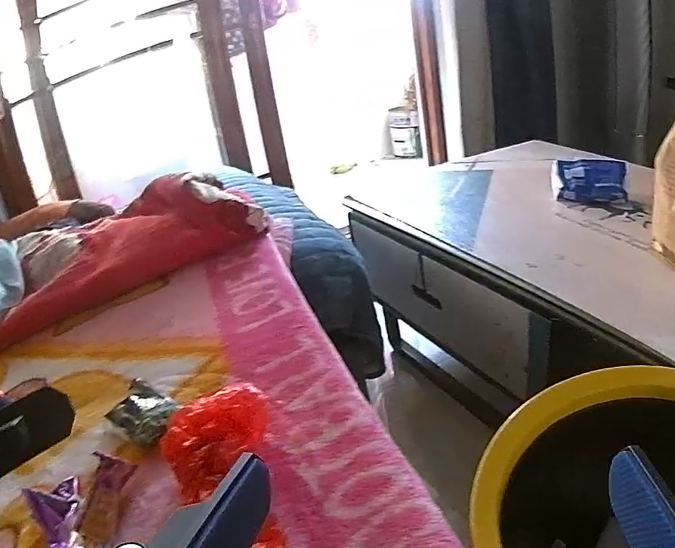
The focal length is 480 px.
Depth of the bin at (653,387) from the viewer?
approximately 32 cm

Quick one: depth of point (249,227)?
approximately 59 cm

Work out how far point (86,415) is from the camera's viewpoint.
approximately 36 cm

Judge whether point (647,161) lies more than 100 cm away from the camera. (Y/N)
Y

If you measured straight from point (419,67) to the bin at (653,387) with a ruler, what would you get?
approximately 189 cm

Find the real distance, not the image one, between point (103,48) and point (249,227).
approximately 134 cm

